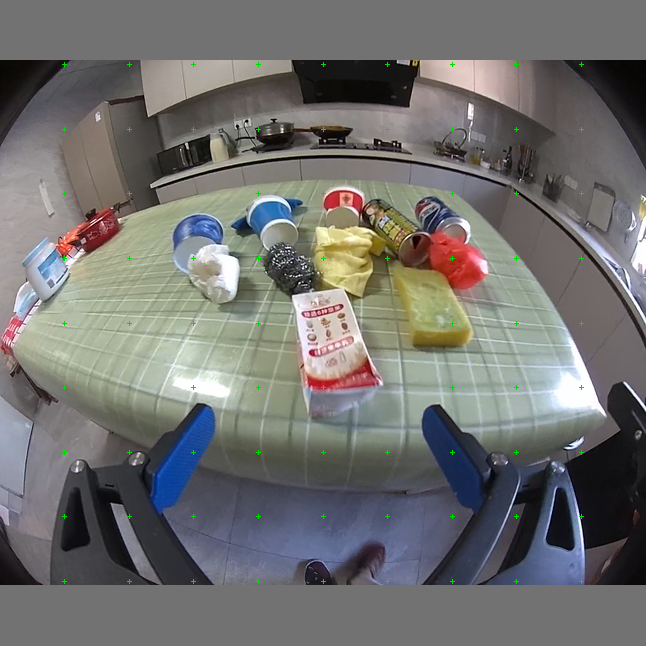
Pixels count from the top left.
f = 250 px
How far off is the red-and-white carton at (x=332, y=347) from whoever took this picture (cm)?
19 cm
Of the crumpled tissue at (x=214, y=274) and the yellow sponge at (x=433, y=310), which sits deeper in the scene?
the crumpled tissue
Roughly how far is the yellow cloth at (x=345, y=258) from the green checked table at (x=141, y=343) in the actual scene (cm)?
26 cm
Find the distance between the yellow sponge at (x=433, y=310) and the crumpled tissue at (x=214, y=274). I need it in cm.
23 cm
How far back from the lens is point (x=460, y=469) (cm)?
7 cm
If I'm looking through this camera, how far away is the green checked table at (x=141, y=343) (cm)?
24 cm
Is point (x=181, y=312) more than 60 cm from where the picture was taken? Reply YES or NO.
NO
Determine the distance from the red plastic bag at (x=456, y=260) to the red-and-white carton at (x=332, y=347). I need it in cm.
18 cm
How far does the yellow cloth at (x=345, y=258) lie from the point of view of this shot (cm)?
27 cm
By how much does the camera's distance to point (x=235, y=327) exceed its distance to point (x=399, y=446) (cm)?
8 cm
